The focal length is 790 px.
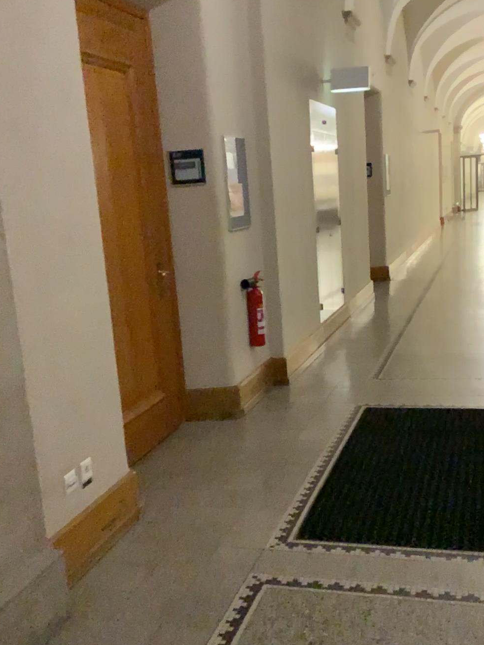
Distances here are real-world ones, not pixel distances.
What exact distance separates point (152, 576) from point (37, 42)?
83.0 inches

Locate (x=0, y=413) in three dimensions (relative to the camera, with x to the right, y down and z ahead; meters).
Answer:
(-0.78, 0.29, 2.54)

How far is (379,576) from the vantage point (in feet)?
9.61

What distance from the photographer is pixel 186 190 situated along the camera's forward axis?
4993 mm

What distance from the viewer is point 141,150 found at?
4539mm

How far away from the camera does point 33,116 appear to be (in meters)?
3.00

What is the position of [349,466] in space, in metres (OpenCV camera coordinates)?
(0.57, 0.76, 4.12)

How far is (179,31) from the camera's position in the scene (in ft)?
15.7

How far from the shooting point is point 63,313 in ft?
10.3

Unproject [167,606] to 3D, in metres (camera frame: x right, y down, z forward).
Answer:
(-0.27, 1.04, 2.84)

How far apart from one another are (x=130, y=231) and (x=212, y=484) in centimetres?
146

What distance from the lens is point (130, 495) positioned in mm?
3684

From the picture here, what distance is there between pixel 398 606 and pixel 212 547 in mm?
893

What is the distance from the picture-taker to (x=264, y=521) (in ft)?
11.5

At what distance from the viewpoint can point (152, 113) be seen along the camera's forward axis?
478 centimetres
